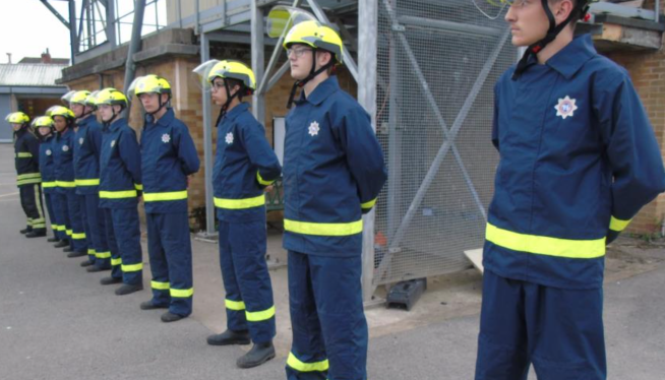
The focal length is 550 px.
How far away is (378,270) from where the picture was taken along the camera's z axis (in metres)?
5.15

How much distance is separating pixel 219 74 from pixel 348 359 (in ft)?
7.50

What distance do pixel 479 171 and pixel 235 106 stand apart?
112 inches

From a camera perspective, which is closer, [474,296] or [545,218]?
[545,218]

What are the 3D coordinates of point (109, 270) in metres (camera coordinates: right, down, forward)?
(-2.77, 1.00, 6.74)

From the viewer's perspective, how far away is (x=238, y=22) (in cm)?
707

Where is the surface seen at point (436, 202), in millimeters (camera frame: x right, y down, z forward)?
(1041, 127, 5460)

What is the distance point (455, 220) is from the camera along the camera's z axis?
563 cm

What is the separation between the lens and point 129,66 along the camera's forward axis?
29.8 ft

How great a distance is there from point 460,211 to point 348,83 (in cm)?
433

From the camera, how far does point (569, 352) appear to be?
6.72ft

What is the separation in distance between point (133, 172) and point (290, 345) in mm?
2512

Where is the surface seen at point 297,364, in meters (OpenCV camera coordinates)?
(-0.22, 1.07, 3.35)

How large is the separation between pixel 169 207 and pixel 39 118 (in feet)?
17.0

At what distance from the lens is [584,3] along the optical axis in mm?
2099

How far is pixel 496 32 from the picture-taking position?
18.5 ft

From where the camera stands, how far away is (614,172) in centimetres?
206

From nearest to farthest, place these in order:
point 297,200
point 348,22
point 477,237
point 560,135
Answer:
1. point 560,135
2. point 297,200
3. point 477,237
4. point 348,22

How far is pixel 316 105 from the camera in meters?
3.01

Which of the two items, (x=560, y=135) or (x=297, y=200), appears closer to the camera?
(x=560, y=135)

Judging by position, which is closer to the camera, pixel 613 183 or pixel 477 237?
pixel 613 183

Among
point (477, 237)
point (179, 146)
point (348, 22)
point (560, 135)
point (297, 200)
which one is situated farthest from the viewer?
point (348, 22)

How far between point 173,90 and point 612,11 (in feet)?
20.7
